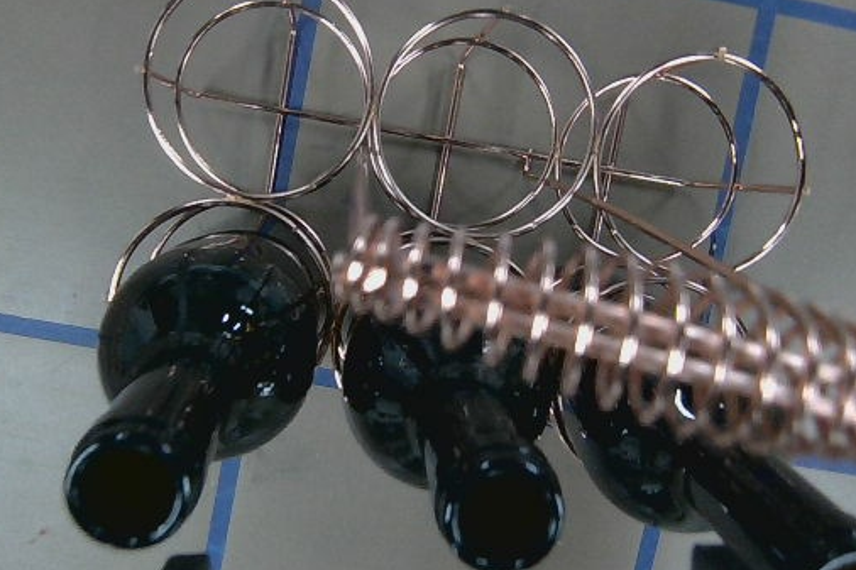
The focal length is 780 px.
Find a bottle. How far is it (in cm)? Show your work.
Location: (208, 337)
Edges: (99, 368), (295, 414)
Apparent size = √((295 − 99)² + (414 − 368)²) = 201 px
Real size ≈ 6.3 cm
Depth = focal length × real size ÷ apparent size = 780 × 6.3 ÷ 201 = 24.4 cm
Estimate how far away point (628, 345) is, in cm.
19.7
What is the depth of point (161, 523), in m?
0.16
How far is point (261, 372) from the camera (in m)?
0.23
